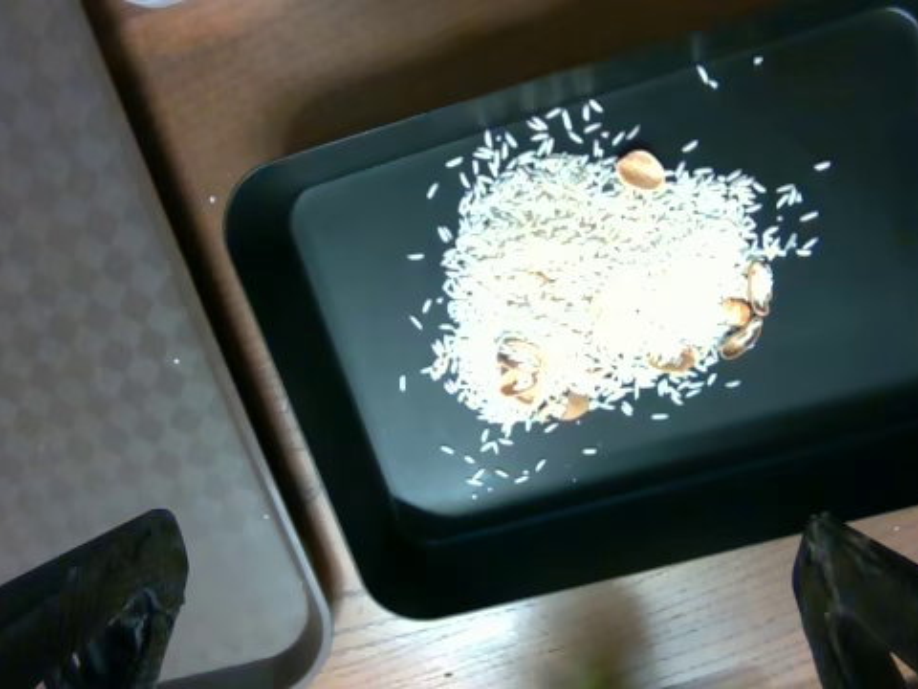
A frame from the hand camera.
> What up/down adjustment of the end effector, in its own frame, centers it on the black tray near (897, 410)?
down by 64 millimetres
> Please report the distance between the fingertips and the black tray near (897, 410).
243 millimetres
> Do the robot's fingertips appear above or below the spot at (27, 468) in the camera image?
below
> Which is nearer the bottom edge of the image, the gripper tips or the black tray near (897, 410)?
the gripper tips
